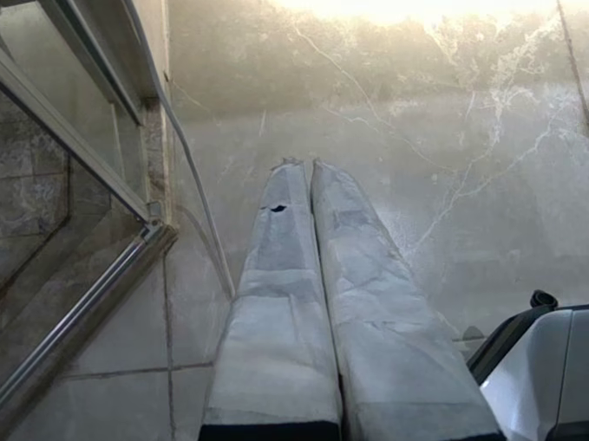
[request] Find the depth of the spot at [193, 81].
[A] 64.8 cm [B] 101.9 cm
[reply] [A]
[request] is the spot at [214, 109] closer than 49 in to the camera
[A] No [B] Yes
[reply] [B]
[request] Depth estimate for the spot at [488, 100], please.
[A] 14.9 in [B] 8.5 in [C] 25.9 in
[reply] [C]
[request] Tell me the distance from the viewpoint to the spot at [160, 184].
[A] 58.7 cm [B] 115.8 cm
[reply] [A]
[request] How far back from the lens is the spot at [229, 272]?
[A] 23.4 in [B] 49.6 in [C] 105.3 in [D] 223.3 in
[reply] [A]
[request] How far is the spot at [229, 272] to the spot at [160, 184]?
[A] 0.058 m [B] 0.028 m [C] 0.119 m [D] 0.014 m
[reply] [C]
